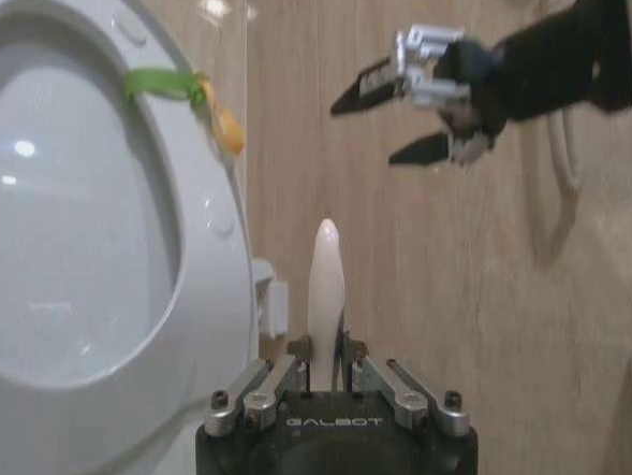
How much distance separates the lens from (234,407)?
4.78 inches

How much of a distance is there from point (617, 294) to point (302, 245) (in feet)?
1.867

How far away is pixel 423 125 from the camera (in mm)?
662

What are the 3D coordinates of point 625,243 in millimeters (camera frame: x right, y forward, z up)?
(405, 453, -6)

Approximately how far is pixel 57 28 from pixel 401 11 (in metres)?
0.597

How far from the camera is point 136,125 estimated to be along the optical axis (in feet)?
1.427

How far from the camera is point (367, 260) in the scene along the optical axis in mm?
709

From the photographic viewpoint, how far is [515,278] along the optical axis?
1.754 feet

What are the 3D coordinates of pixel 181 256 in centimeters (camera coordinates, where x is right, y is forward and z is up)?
(-14.7, 37.9, -1.6)

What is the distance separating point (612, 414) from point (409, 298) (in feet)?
0.991

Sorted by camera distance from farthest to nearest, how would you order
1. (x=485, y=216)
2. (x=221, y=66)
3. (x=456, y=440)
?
(x=221, y=66), (x=485, y=216), (x=456, y=440)

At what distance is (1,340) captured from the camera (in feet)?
0.976

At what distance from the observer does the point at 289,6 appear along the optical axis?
0.946 meters

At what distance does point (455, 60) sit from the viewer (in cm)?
24.1

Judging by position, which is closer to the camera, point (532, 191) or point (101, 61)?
point (101, 61)

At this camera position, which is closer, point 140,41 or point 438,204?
point 140,41

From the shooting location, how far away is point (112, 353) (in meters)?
0.361

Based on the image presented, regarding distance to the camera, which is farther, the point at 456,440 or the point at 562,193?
the point at 562,193

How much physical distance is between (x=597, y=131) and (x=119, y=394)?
635 mm

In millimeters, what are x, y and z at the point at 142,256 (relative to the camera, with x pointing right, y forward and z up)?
(-207, 409, -17)

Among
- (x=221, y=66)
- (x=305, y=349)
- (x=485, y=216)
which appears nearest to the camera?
(x=305, y=349)

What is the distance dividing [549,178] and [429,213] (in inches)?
7.36

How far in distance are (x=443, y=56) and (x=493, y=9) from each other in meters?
0.449
